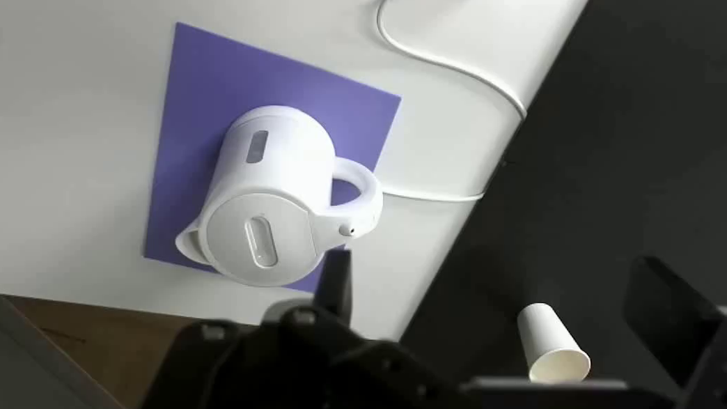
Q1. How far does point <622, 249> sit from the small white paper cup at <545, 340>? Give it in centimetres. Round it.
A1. I'd say 18 cm.

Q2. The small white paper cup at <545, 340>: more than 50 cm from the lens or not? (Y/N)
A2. Y

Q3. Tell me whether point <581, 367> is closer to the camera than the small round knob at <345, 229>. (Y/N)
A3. N

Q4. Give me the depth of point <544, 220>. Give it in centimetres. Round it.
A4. Estimated at 70 cm.

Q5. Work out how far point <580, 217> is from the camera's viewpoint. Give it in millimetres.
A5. I'd say 698 mm.

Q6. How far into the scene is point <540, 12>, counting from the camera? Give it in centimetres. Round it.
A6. Roughly 56 cm.

